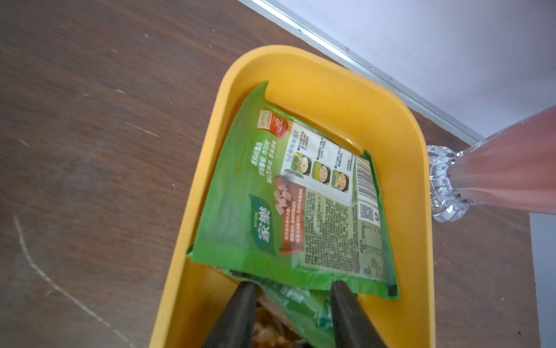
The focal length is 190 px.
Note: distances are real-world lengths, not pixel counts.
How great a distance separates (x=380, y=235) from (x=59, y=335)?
8.82 inches

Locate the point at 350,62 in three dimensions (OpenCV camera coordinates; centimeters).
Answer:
(8.8, -13.8, 25.9)

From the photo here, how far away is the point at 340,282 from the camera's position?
0.284 feet

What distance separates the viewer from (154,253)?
0.462 ft

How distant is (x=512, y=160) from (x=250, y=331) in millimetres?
242

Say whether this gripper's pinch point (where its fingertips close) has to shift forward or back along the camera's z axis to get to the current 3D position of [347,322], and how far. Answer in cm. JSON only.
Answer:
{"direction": "back", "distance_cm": 3.2}

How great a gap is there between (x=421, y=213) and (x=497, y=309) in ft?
0.857

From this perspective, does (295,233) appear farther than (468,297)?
No

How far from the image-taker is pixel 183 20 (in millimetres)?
187

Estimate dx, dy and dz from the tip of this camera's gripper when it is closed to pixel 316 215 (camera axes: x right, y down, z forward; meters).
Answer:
(0.023, -0.023, 0.046)

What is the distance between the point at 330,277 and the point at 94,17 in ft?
0.865

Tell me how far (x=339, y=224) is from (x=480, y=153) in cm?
17.3

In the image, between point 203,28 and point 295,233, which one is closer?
point 295,233

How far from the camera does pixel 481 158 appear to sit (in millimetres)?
195

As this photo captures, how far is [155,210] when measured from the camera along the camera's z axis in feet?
0.481

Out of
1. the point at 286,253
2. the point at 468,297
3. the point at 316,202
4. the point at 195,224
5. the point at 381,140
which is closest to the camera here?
the point at 195,224

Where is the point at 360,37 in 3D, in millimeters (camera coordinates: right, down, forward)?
(96, -160, 244)

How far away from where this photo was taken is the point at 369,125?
0.178m

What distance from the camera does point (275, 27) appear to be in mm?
228

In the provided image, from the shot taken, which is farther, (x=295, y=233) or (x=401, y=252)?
(x=401, y=252)

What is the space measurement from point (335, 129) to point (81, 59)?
216mm

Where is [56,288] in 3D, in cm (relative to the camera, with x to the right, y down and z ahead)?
(-14.1, 6.6, 12.0)

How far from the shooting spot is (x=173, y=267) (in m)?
0.087

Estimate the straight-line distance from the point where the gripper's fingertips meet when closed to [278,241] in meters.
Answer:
0.026

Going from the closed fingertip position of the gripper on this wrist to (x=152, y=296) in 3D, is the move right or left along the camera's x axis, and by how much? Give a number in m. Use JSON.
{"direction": "left", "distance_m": 0.092}

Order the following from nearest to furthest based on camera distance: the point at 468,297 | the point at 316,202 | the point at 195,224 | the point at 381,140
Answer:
the point at 195,224 → the point at 316,202 → the point at 381,140 → the point at 468,297

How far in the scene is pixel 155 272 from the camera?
0.139 metres
